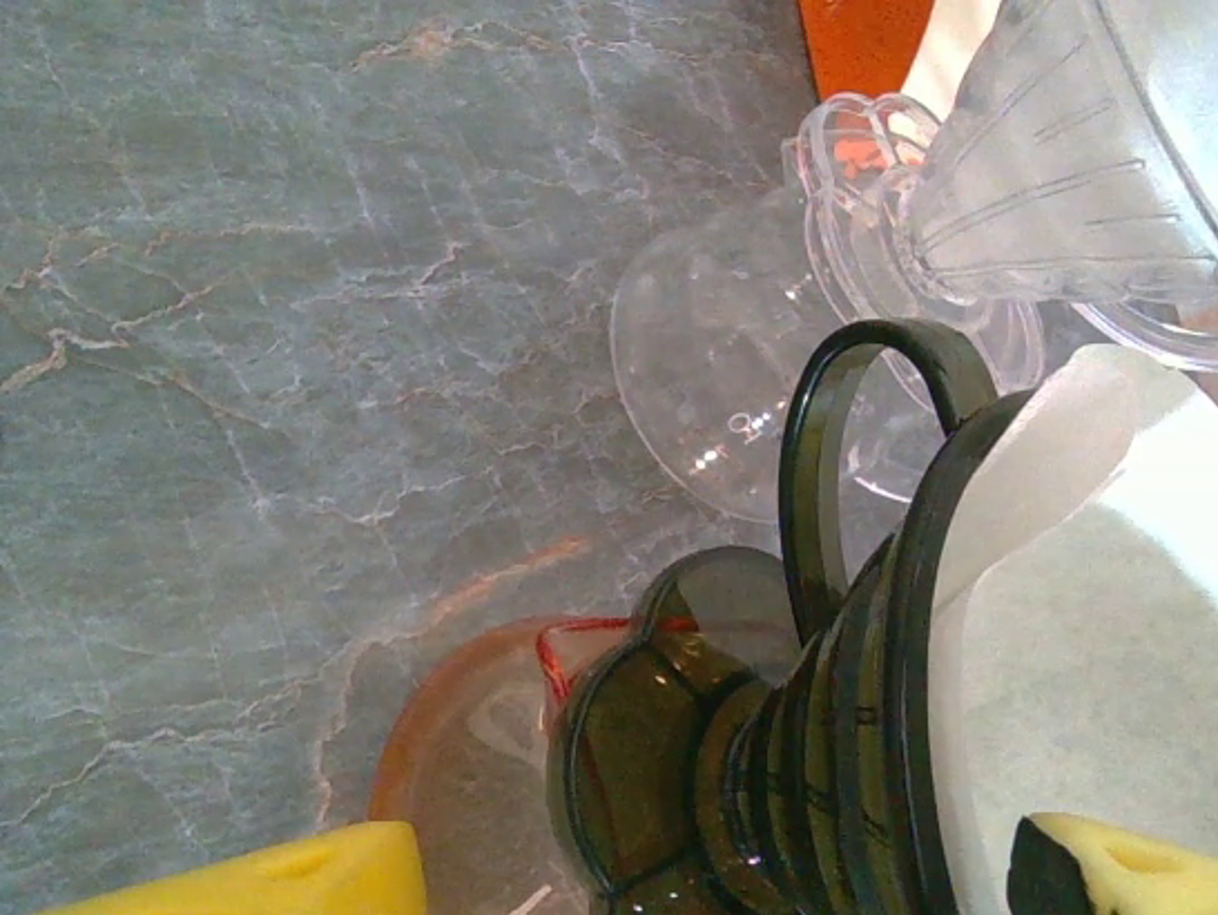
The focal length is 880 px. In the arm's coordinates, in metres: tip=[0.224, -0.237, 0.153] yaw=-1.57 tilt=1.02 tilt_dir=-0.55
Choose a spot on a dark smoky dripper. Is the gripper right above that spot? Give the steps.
Dark smoky dripper: at (848, 782)
Going straight down, the gripper lands at: (313, 867)
Error right in the picture: about 0.013 m
Error up in the picture: about 0.009 m
Picture right, in the arm's axes = (cos(yaw), sin(yaw)) = (cos(-1.57), sin(-1.57)) = (0.001, -1.000)
Picture up, in the arm's axes = (-sin(yaw), cos(yaw)) = (1.000, 0.001)
Move = error right * picture right + error up * picture up = 0.013 * (0.001, -1.000) + 0.009 * (1.000, 0.001) = (0.009, -0.013) m
New position = tip + move = (0.224, -0.237) + (0.009, -0.013) = (0.233, -0.250) m
Distance to move = sqrt(0.009^2 + (-0.013)^2) = 0.016 m
Lined up (within 0.02 m)? 0.016 < 0.02, so yes
